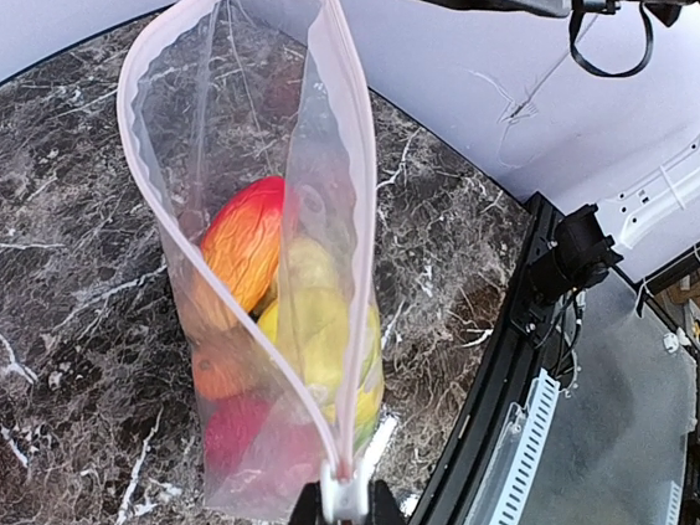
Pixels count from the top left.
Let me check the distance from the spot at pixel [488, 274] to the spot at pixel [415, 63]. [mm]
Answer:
~382 millimeters
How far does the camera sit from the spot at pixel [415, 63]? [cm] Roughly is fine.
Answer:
67 centimeters, roughly.
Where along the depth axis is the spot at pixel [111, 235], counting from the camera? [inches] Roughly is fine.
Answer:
It's about 15 inches away.
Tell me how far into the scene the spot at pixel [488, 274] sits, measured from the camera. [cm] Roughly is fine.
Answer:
Depth: 55 centimeters.
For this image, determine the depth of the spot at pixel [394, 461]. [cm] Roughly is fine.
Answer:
Depth: 37 centimeters.
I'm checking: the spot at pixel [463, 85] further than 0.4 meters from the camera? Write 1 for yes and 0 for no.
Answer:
1
